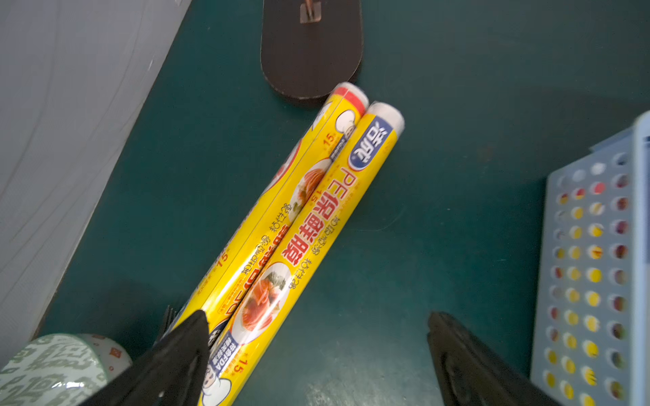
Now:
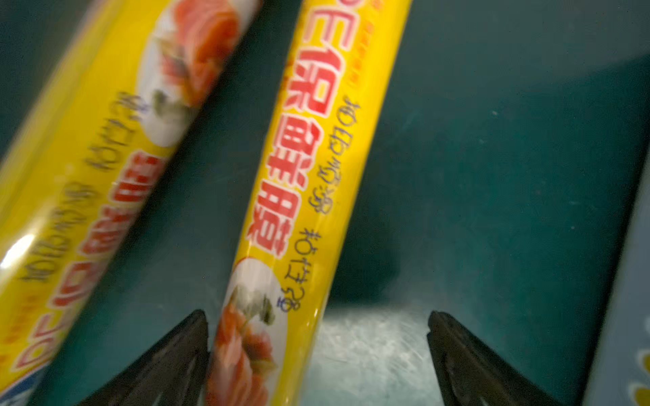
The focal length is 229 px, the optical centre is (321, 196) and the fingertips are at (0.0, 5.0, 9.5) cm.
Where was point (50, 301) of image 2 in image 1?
[244, 284]
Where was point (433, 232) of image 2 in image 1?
[418, 272]
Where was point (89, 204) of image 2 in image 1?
[266, 244]
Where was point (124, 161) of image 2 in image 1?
[280, 228]
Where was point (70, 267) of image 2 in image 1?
[253, 270]
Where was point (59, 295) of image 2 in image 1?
[246, 282]
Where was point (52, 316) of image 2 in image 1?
[242, 291]
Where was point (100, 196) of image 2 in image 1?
[270, 241]
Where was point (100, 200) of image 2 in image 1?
[269, 243]
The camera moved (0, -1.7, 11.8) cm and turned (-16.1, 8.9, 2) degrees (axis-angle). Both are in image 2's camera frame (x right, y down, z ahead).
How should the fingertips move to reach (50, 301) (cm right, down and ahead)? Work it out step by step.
Match in image 1: (244, 284)
Lens distortion: small
Without the rotation = (244, 284) rotated by (16.1, -8.9, -2) degrees = (211, 222)
Disparity in x = 211 - 50 = 161 px
Pixels from centre = 211 - 321 = -110 px
Depth = (focal length × move right - pixels from centre × move ahead) / disparity = (229 × 0 - (-110) × 11.8) / 161 = (0 - (-1298)) / 161 = 1298 / 161 = 8.1 cm
Right of the camera ≈ -9.6 cm
Down from the camera ≈ 3.5 cm
Offset = (right, down, depth) - fingertips = (-9.6, 3.5, 8.1) - (0.0, 5.0, 9.5) = (-9.6, -1.5, -1.4) cm
Between the fingers? no
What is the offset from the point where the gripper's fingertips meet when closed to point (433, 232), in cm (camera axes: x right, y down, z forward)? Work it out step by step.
Match in image 1: (418, 272)
Lens distortion: small
Without the rotation = (418, 272) rotated by (16.1, -8.9, -2) degrees = (376, 200)
Disparity in x = 376 - 433 = -57 px
Pixels from centre = 376 - 321 = 55 px
Depth = (focal length × move right - pixels from centre × move ahead) / disparity = (229 × 0 - 55 × 11.8) / (-57) = (0 - 649) / (-57) = -649 / (-57) = 11.4 cm
Right of the camera = (x - centre x) × depth / focal length = (433 - 321) × 11.4 / 229 = 5.6 cm
Down from the camera = (y - centre y) × depth / focal length = (232 - 196) × 11.4 / 229 = 1.8 cm
Offset = (right, down, depth) - fingertips = (5.6, 1.8, 11.4) - (0.0, 5.0, 9.5) = (5.6, -3.2, 1.9) cm
Between the fingers? no
